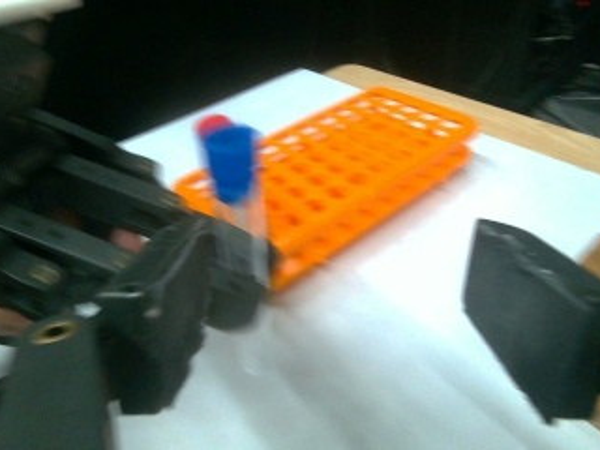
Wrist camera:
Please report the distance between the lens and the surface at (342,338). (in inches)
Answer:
Close to 10.2 in.
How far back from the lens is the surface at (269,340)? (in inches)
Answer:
10.4 in from the camera.
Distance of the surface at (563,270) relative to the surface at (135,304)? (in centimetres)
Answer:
Best guess: 7.6 cm.
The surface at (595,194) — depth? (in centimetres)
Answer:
About 33.4 cm from the camera.
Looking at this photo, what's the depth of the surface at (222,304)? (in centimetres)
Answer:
Maybe 13.5 cm.
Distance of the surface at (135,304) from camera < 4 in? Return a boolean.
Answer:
true
